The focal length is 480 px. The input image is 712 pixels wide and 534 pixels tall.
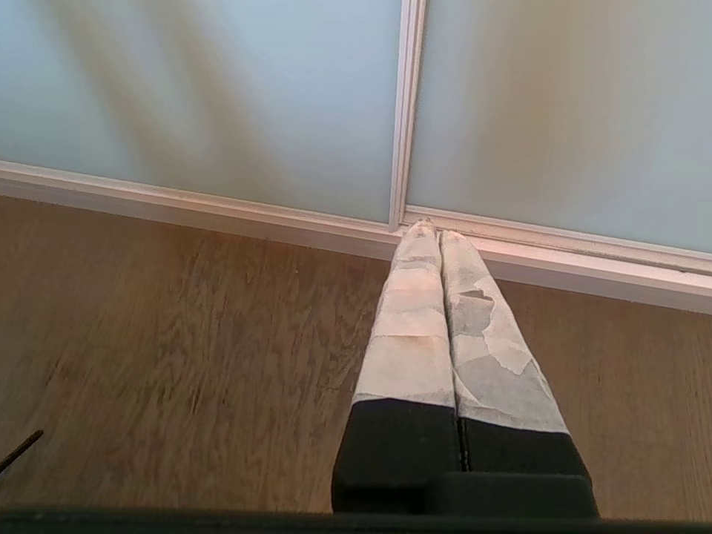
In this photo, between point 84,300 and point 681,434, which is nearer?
point 681,434

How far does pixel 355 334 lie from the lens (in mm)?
757

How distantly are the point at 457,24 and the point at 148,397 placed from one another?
64.5cm

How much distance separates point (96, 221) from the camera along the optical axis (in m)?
0.85

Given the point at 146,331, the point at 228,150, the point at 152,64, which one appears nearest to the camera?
the point at 152,64

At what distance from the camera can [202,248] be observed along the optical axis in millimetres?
829

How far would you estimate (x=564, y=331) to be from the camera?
751 mm

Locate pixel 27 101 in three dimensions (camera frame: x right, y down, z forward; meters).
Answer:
(-0.425, -0.215, 0.646)

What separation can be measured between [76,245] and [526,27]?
775 millimetres

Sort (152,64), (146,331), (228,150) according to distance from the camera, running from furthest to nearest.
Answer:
(146,331) → (228,150) → (152,64)

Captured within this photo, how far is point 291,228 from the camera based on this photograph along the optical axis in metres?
0.79

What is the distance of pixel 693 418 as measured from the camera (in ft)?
2.25

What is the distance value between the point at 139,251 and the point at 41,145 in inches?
8.09

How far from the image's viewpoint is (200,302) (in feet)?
2.58

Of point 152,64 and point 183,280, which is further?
point 183,280

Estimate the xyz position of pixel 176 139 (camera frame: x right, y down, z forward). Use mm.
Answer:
(-239, -172, 657)

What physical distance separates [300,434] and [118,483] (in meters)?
0.25

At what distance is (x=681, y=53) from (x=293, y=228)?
1.862 feet

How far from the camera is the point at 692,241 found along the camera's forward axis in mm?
609

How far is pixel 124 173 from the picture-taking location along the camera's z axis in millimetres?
765

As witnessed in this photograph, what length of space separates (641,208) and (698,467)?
40.4 centimetres

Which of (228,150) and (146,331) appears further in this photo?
(146,331)

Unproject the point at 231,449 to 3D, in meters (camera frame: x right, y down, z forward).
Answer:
(-0.175, 0.258, 0.688)
